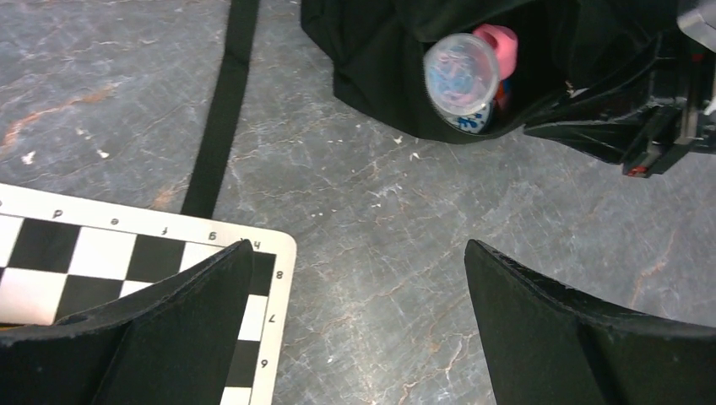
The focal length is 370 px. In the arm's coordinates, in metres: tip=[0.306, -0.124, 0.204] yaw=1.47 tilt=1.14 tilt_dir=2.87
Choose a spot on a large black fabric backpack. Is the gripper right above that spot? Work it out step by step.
Large black fabric backpack: pixel (371, 27)
Going straight down, the gripper lands at: (287, 271)
Gap right in the image ≈ 0.064 m
Gap up in the image ≈ 0.229 m
Image right, in the arm's axes = (cos(yaw), sin(yaw)) = (cos(1.47), sin(1.47)) = (0.101, 0.995)
Image up, in the arm's axes = (-sin(yaw), cos(yaw)) = (-0.995, 0.101)
Move = gap right × image right + gap up × image up = 0.064 × (0.101, 0.995) + 0.229 × (-0.995, 0.101) = (-0.221, 0.087) m
Goal = tip + move = (0.306, -0.124) + (-0.221, 0.087) = (0.085, -0.037) m
Distance to move = √((-0.221)² + 0.087²) = 0.238 m
Lined up (within 0.02 m)? 0.238 ≥ 0.02, so no
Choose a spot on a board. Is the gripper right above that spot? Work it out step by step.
Board: pixel (88, 249)
Going straight down, the gripper lands at: (287, 271)
Gap right in the image ≈ -0.152 m
Gap up in the image ≈ 0.015 m
Image right, in the arm's axes = (cos(yaw), sin(yaw)) = (cos(1.47), sin(1.47)) = (0.101, 0.995)
Image up, in the arm's axes = (-sin(yaw), cos(yaw)) = (-0.995, 0.101)
Move = gap right × image right + gap up × image up = -0.152 × (0.101, 0.995) + 0.015 × (-0.995, 0.101) = (-0.030, -0.150) m
Goal = tip + move = (0.306, -0.124) + (-0.030, -0.150) = (0.276, -0.274) m
Distance to move = √((-0.030)² + (-0.150)²) = 0.153 m
Lined up (within 0.02 m)? 0.153 ≥ 0.02, so no
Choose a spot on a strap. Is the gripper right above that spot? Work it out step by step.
Strap: pixel (222, 120)
Going straight down, the gripper lands at: (287, 271)
Gap right in the image ≈ -0.064 m
Gap up in the image ≈ 0.133 m
Image right, in the arm's axes = (cos(yaw), sin(yaw)) = (cos(1.47), sin(1.47)) = (0.101, 0.995)
Image up, in the arm's axes = (-sin(yaw), cos(yaw)) = (-0.995, 0.101)
Move = gap right × image right + gap up × image up = -0.064 × (0.101, 0.995) + 0.133 × (-0.995, 0.101) = (-0.139, -0.050) m
Goal = tip + move = (0.306, -0.124) + (-0.139, -0.050) = (0.167, -0.174) m
Distance to move = √((-0.139)² + (-0.050)²) = 0.148 m
Lined up (within 0.02 m)? 0.148 ≥ 0.02, so no
